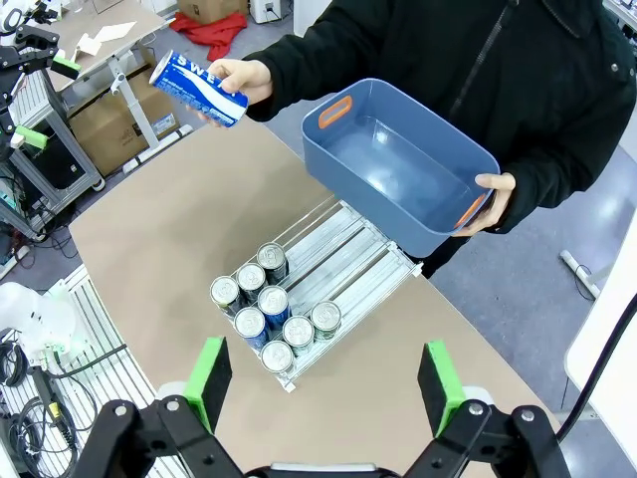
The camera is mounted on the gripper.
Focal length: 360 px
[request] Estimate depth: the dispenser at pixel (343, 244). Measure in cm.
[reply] 78.3
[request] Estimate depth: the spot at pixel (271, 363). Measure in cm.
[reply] 54.8
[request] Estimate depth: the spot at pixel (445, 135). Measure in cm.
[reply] 54.5
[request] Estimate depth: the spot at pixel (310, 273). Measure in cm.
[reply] 75.8
